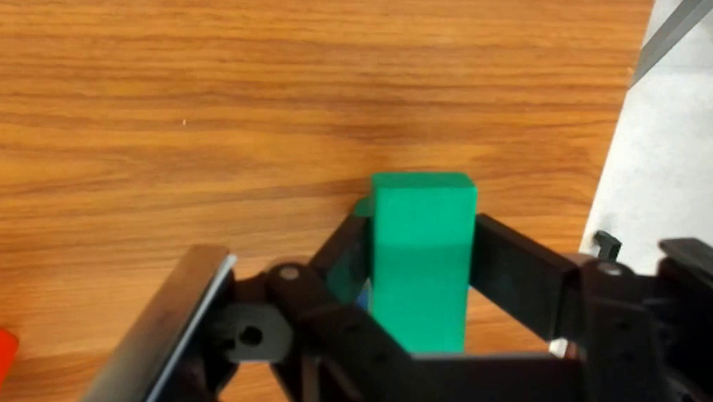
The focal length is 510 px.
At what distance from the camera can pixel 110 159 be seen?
24.9 cm

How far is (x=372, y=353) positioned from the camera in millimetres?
89

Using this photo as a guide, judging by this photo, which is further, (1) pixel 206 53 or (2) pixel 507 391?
(1) pixel 206 53

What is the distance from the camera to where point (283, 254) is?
0.296 meters

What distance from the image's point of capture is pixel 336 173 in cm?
27.7

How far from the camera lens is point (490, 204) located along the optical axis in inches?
12.12

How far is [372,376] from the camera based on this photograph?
0.083 metres

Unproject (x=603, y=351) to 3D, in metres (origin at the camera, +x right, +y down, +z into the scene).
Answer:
(0.042, 0.025, 0.090)

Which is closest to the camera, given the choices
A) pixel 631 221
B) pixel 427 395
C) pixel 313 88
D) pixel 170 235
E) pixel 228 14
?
pixel 427 395

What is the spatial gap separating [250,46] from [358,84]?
5.6cm

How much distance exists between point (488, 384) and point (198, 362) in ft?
0.167

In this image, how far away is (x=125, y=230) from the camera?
269 mm

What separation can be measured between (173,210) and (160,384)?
0.196 metres

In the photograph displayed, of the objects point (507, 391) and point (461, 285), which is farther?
point (461, 285)

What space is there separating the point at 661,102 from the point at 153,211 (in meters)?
1.242

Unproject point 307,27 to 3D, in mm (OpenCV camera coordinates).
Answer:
(-23, -82, 238)

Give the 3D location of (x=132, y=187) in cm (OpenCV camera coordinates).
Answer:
(-11.5, -0.7, 25.8)

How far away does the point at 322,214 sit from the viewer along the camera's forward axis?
28.8 cm

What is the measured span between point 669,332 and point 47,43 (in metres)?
0.247

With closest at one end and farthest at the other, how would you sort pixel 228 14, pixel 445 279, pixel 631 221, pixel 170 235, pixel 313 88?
1. pixel 445 279
2. pixel 228 14
3. pixel 313 88
4. pixel 170 235
5. pixel 631 221

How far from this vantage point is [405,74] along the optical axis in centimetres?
25.9

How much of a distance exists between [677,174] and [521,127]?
124.3 centimetres

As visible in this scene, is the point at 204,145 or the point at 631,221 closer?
the point at 204,145
